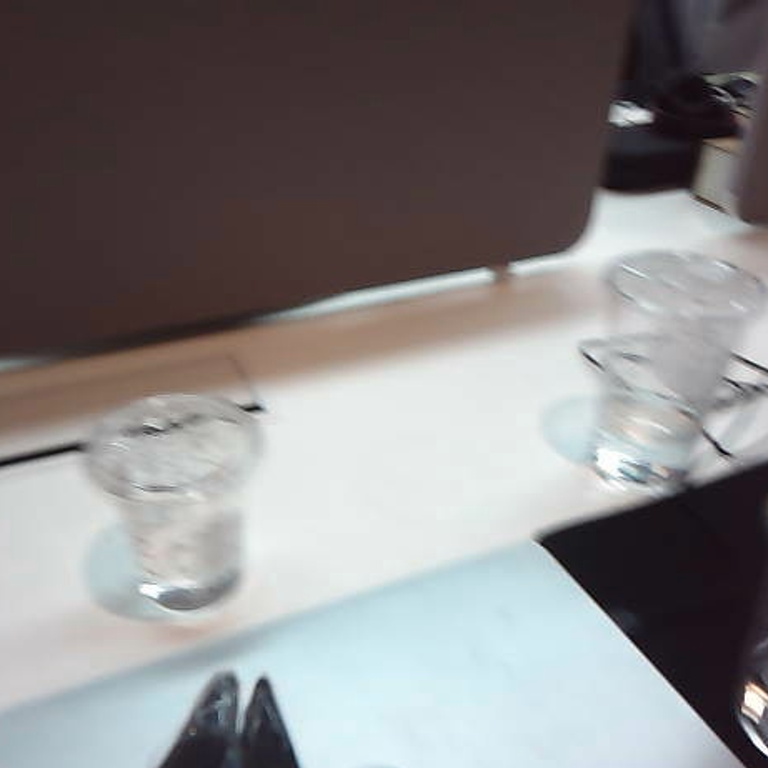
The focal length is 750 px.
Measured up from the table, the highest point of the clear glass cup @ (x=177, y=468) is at 111 millimetres.
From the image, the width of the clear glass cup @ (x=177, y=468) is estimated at 72 millimetres.
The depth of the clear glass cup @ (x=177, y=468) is 388 millimetres.
